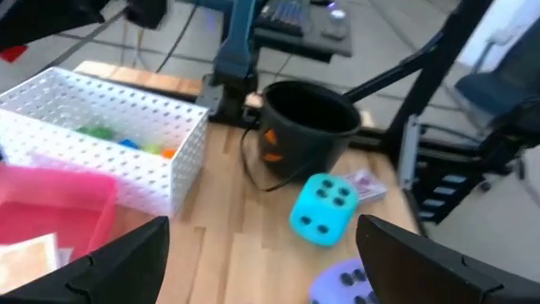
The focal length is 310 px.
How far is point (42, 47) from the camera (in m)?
2.671
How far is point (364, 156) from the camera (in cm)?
67.6
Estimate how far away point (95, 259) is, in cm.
7.1
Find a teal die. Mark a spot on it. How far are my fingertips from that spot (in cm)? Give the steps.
Where the fingertips would meet: pixel (267, 227), depth ≈ 11.0 cm
Teal die: pixel (323, 210), depth ≈ 43.9 cm
Ahead = object depth - fingertip depth = 43.9 - 11.0 = 32.9 cm
Right of the fingertips ≈ 11.1 cm
Down from the fingertips ≈ 3.3 cm
Total distance = sqrt(ahead^2 + right^2 + down^2) = sqrt(32.9^2 + 11.1^2 + 3.3^2) = 34.9 cm
